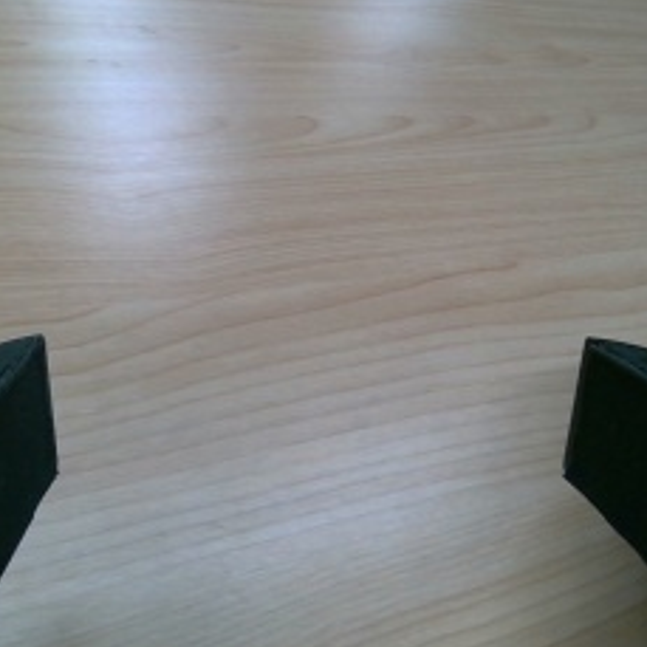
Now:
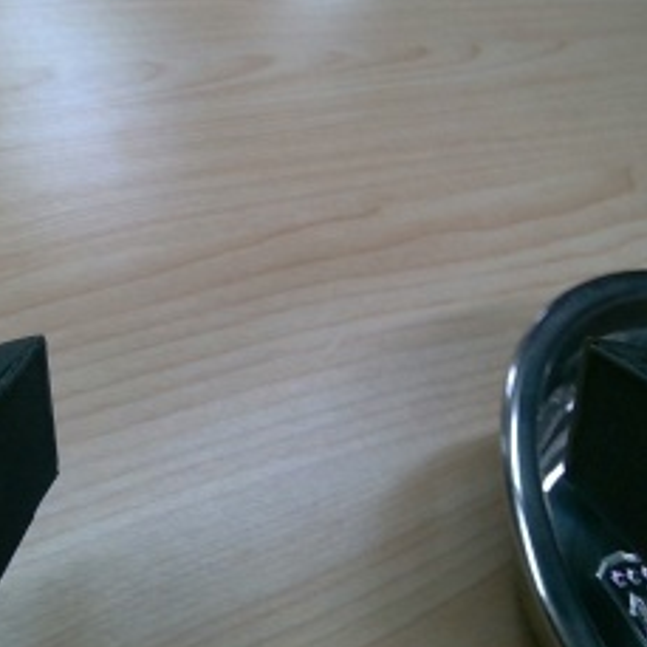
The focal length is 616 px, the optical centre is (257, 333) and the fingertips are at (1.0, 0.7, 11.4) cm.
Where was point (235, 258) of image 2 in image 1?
[395, 298]
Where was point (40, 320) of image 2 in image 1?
[236, 339]
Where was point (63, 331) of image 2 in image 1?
[255, 351]
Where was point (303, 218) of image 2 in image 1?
[450, 267]
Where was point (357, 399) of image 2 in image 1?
[510, 433]
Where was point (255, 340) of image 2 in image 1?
[417, 372]
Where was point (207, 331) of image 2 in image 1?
[374, 362]
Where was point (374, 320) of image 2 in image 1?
[522, 363]
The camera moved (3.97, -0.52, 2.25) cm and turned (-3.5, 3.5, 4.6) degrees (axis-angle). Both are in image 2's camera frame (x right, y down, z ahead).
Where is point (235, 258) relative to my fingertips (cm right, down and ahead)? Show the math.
Same point in image 1: (395, 298)
Lens distortion: small
Corrected for the turn = (395, 298) rotated by (3.5, -3.5, -4.6) degrees = (352, 251)
Shift in x = 352 - 235 = 117 px
Pixels from centre = 352 - 257 = 95 px
Depth = (focal length × move right - pixels from centre × move ahead) / shift = (616 × 3.97 - 95 × 2.25) / 117 = (2445.52 - 213.75) / 117 = 2231.77 / 117 = 19.1 cm
Right of the camera = (x - centre x) × depth / focal length = (235 - 257) × 19.1 / 616 = -0.7 cm
Down from the camera = (y - centre y) × depth / focal length = (258 - 333) × 19.1 / 616 = -2.3 cm
Offset = (right, down, depth) - fingertips = (-0.7, -2.3, 19.1) - (1.0, 0.7, 11.4) = (-1.7, -3.0, 7.7) cm
Is that point where the fingertips would close? no
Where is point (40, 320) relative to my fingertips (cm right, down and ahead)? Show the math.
Same point in image 1: (236, 339)
Lens distortion: small
Corrected for the turn = (236, 339) rotated by (3.5, -3.5, -4.6) degrees = (197, 305)
Shift in x = 197 - 40 = 157 px
Pixels from centre = 197 - 257 = -60 px
Depth = (focal length × move right - pixels from centre × move ahead) / shift = (616 × 3.97 - (-60) × 2.25) / 157 = (2445.52 - (-135)) / 157 = 2580.52 / 157 = 16.4 cm
Right of the camera = (x - centre x) × depth / focal length = (40 - 257) × 16.4 / 616 = -5.8 cm
Down from the camera = (y - centre y) × depth / focal length = (320 - 333) × 16.4 / 616 = -0.3 cm
Offset = (right, down, depth) - fingertips = (-5.8, -0.3, 16.4) - (1.0, 0.7, 11.4) = (-6.8, -1.0, 5.0) cm
Is that point where the fingertips would close? no
